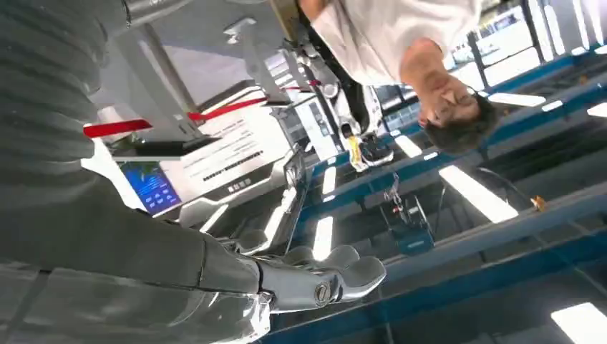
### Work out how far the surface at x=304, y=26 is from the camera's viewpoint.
In this image, the depth of the surface at x=304, y=26 is roughly 1.96 metres.

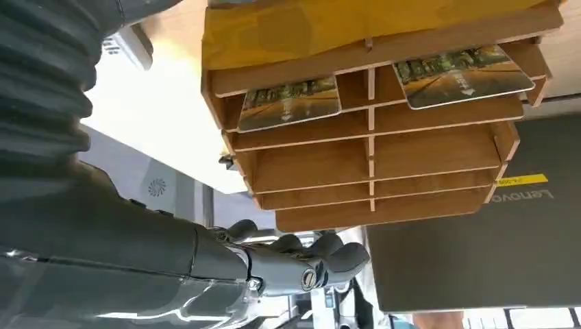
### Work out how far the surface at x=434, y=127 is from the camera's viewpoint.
In this image, the depth of the surface at x=434, y=127 is roughly 0.19 metres.

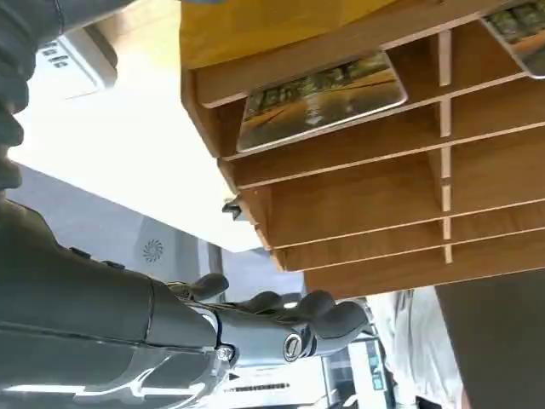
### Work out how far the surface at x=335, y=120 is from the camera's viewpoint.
In this image, the depth of the surface at x=335, y=120 is roughly 0.11 metres.

